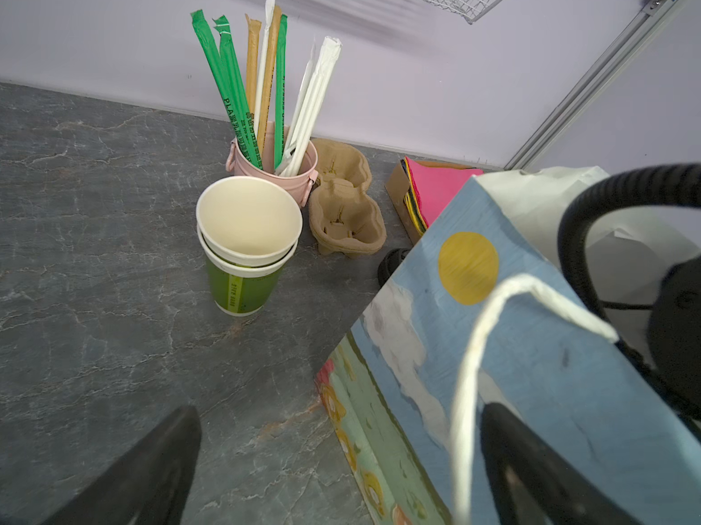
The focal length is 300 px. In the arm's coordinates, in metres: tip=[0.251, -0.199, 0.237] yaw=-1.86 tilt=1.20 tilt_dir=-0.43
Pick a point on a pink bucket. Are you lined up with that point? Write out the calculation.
Pink bucket: at (297, 185)
Spot straight below the gripper: (242, 492)
Gap right in the image ≈ 0.003 m
Gap up in the image ≈ 0.252 m
Image right, in the arm's axes = (cos(yaw), sin(yaw)) = (cos(-1.86), sin(-1.86)) = (-0.285, -0.958)
Image up, in the arm's axes = (-sin(yaw), cos(yaw)) = (0.958, -0.285)
Move = gap right × image right + gap up × image up = 0.003 × (-0.285, -0.958) + 0.252 × (0.958, -0.285) = (0.241, -0.075) m
Target = tip + move = (0.251, -0.199) + (0.241, -0.075) = (0.492, -0.274) m
Distance to move = √(0.241² + (-0.075)²) = 0.252 m
Lined up (within 0.02 m)? 0.252 ≥ 0.02, so no
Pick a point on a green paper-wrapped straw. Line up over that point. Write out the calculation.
Green paper-wrapped straw: at (281, 30)
Spot straight below the gripper: (242, 492)
Gap right in the image ≈ -0.047 m, after correcting for the viewing angle (in raw pixels, the point is right of the landing spot)
Gap up in the image ≈ 0.363 m
Image right, in the arm's axes = (cos(yaw), sin(yaw)) = (cos(-1.86), sin(-1.86)) = (-0.285, -0.958)
Image up, in the arm's axes = (-sin(yaw), cos(yaw)) = (0.958, -0.285)
Move = gap right × image right + gap up × image up = -0.047 × (-0.285, -0.958) + 0.363 × (0.958, -0.285) = (0.361, -0.058) m
Target = tip + move = (0.251, -0.199) + (0.361, -0.058) = (0.612, -0.257) m
Distance to move = √(0.361² + (-0.058)²) = 0.366 m
Lined up to begin with (within 0.02 m)? 0.366 ≥ 0.02, so no
